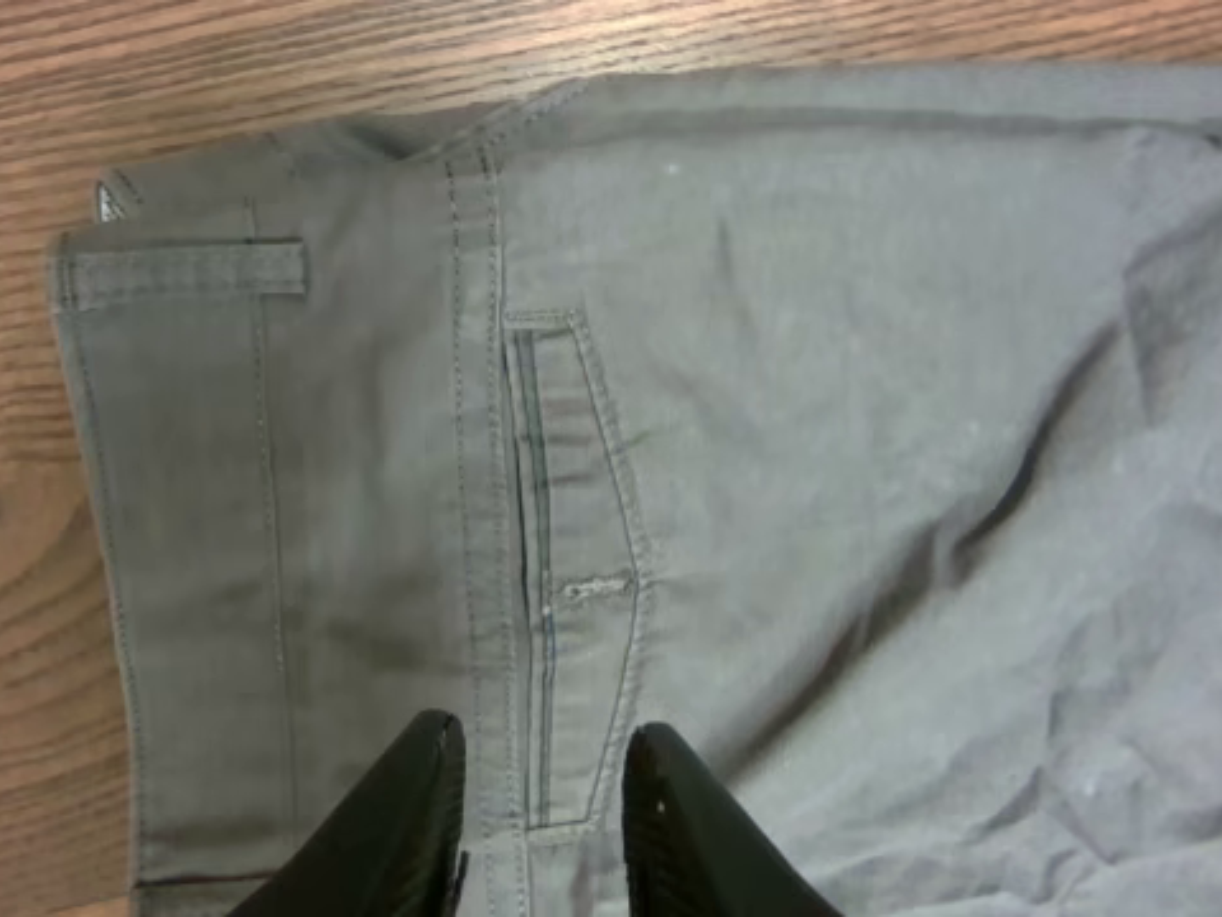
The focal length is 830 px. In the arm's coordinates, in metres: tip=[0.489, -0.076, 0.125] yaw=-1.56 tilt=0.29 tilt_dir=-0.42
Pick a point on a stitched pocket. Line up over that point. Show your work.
Stitched pocket: at (579, 574)
Where the gripper would land: (491, 511)
Error right in the picture ~ 0.022 m
Error up in the picture ~ -0.017 m
Picture right, in the arm's axes = (cos(yaw), sin(yaw)) = (cos(-1.56), sin(-1.56)) = (0.011, -1.000)
Picture up, in the arm's axes = (-sin(yaw), cos(yaw)) = (1.000, 0.011)
Move = error right * picture right + error up * picture up = 0.022 * (0.011, -1.000) + (-0.017) * (1.000, 0.011) = (-0.017, -0.022) m
Target = tip + move = (0.489, -0.076) + (-0.017, -0.022) = (0.472, -0.098) m
Distance to move = sqrt((-0.017)**2 + (-0.022)**2) = 0.028 m
Lined up before the move (within 0.02 m)? 0.028 >= 0.02, so no
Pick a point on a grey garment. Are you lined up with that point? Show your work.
Grey garment: at (765, 408)
Where the gripper would land: (491, 511)
Error right in the picture ~ 0.069 m
Error up in the picture ~ 0.024 m
Picture right, in the arm's axes = (cos(yaw), sin(yaw)) = (cos(-1.56), sin(-1.56)) = (0.011, -1.000)
Picture up, in the arm's axes = (-sin(yaw), cos(yaw)) = (1.000, 0.011)
Move = error right * picture right + error up * picture up = 0.069 * (0.011, -1.000) + 0.024 * (1.000, 0.011) = (0.025, -0.069) m
Target = tip + move = (0.489, -0.076) + (0.025, -0.069) = (0.514, -0.145) m
Distance to move = sqrt(0.025**2 + (-0.069)**2) = 0.073 m
Lined up (within 0.02 m)? 0.073 >= 0.02, so no
